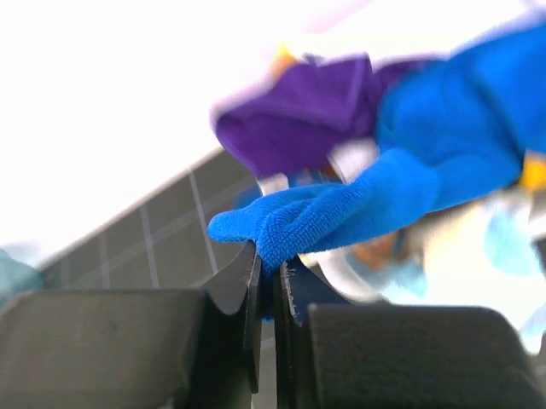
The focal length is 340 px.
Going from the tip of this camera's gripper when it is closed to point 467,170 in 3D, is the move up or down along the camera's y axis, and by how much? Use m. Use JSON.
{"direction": "up", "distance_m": 0.043}

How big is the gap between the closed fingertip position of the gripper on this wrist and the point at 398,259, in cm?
15.9

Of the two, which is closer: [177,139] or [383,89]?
[383,89]

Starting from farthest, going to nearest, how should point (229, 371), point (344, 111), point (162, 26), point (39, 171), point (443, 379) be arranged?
point (39, 171)
point (162, 26)
point (344, 111)
point (229, 371)
point (443, 379)

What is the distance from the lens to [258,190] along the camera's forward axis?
1.579ft

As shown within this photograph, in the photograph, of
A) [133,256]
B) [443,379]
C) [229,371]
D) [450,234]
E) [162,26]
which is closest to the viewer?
[443,379]

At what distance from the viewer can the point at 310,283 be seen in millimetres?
90

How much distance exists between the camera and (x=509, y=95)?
25.1 centimetres

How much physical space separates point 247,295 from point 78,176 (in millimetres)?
532

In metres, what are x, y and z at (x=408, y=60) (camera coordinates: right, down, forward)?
(0.133, -0.143, 0.330)

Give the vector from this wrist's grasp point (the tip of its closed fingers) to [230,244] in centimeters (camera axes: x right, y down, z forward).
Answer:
(-5.9, 3.9, 32.5)

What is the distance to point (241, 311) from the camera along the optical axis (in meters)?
0.067

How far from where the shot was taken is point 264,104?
0.312 m

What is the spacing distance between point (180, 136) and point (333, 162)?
279 millimetres

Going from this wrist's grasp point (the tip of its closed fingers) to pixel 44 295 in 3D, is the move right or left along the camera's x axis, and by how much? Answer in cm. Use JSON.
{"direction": "left", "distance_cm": 2.1}

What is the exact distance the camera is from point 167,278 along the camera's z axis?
1.668ft

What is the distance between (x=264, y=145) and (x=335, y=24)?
0.243 m

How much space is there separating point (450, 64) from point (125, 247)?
0.534 m

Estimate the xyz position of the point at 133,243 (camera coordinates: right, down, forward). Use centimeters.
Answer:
(-23.9, 6.7, 56.6)

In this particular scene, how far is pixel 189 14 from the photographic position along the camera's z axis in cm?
36.9

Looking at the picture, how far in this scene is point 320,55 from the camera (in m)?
0.347

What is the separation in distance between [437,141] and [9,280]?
698 millimetres

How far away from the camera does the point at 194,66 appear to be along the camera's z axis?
16.71 inches

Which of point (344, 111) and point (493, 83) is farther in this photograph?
point (344, 111)

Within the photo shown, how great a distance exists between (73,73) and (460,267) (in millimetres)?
439

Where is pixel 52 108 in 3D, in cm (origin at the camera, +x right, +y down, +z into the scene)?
(-27.5, -11.8, 40.9)
